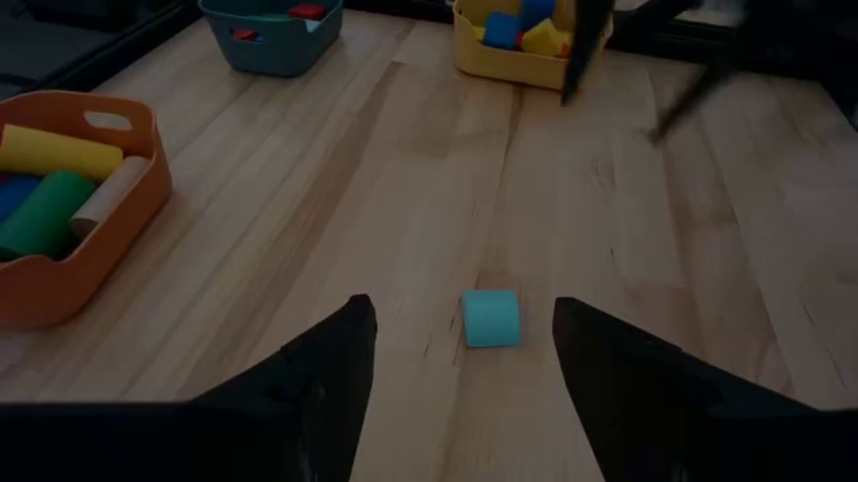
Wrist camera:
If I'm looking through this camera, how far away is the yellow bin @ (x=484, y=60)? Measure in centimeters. 43.1
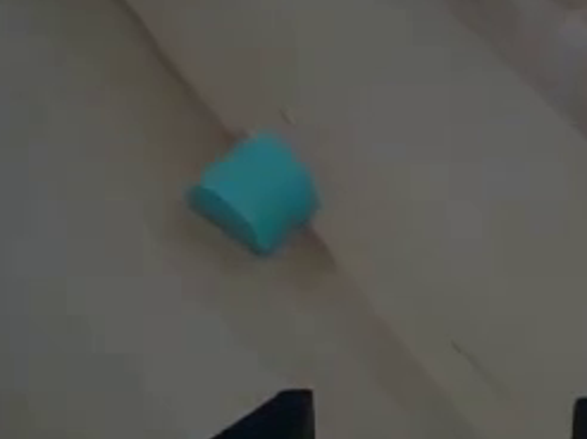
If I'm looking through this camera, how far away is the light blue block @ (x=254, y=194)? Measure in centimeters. 25.2
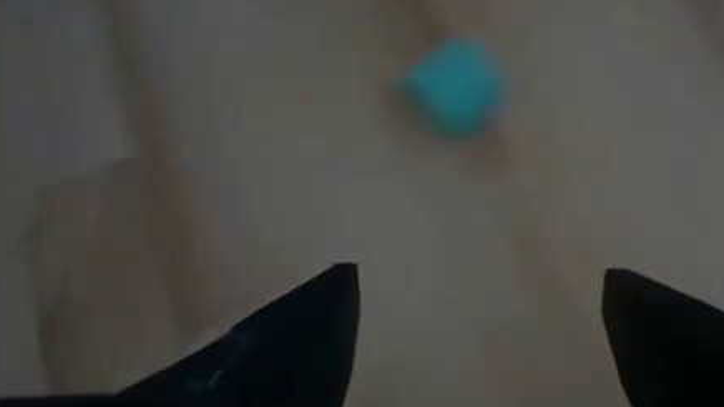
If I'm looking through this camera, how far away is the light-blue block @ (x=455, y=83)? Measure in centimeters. 21.8
